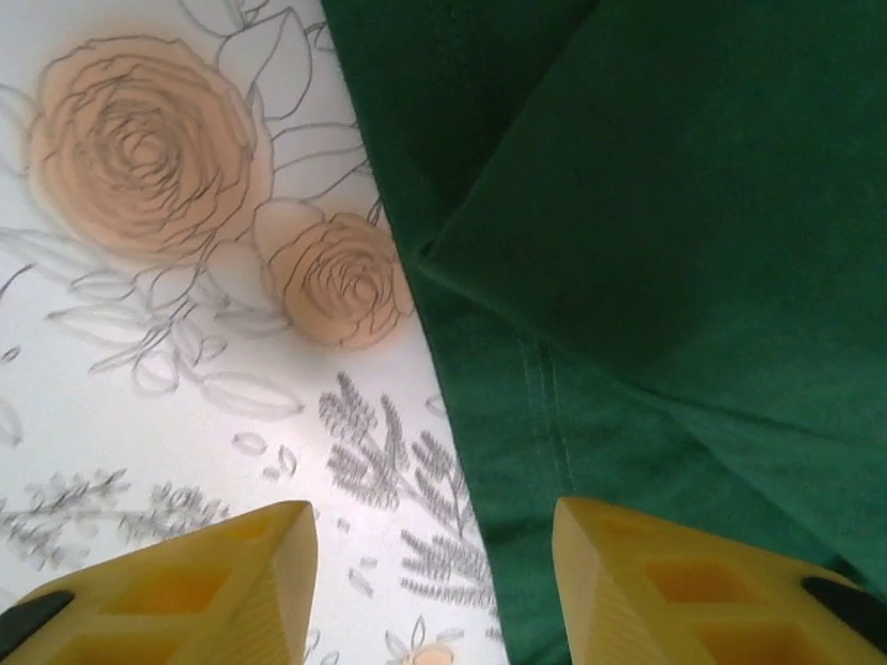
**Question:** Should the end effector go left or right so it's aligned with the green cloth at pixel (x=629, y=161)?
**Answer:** Right

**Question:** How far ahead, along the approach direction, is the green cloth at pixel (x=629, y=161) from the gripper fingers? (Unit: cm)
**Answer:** Around 1.4 cm

